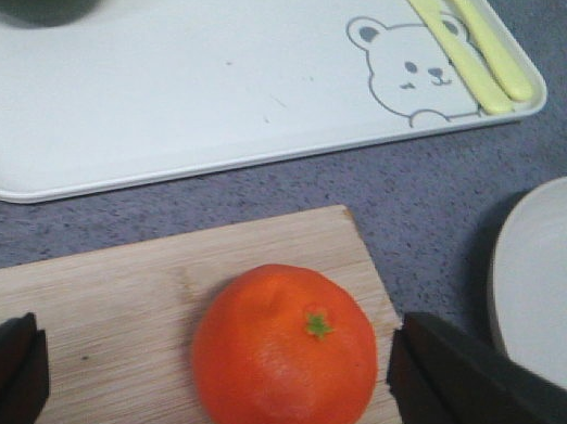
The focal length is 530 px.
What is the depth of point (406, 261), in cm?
29.5
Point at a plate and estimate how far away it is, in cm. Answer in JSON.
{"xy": [529, 260], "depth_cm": 30.9}
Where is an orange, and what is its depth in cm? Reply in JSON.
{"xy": [282, 355], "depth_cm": 18.3}
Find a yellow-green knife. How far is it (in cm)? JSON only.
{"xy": [481, 84], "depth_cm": 36.8}
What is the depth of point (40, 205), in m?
0.264
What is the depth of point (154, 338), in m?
0.230
